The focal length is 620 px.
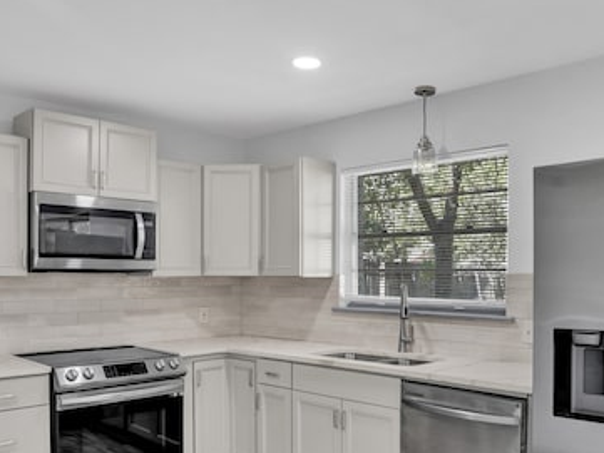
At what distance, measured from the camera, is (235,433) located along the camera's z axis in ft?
12.7

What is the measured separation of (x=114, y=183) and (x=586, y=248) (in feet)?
8.85

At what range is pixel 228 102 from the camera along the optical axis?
3926 millimetres

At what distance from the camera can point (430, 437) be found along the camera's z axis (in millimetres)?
2801

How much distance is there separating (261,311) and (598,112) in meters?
2.71

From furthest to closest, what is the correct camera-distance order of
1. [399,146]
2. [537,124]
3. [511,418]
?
[399,146] > [537,124] > [511,418]

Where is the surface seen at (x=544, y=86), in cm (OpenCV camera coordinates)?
(127, -73, 329)

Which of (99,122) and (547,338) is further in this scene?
(99,122)

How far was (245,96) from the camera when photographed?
378 cm

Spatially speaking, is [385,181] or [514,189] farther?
[385,181]

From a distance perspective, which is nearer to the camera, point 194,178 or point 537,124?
point 537,124

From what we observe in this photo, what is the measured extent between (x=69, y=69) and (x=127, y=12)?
856 mm

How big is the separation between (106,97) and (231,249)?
128 cm

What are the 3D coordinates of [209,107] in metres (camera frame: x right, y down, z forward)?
(-0.59, -0.76, 4.05)

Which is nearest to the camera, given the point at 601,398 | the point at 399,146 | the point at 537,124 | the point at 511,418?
the point at 601,398

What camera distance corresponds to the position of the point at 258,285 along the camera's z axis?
4777mm

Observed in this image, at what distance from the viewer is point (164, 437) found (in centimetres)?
353

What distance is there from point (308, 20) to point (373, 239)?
1.82 metres

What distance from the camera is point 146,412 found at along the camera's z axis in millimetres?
3443

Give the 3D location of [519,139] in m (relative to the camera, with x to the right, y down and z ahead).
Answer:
(1.17, -0.46, 3.37)

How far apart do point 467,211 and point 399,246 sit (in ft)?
1.76

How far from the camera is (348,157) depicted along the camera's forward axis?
424cm

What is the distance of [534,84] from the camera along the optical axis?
333 cm
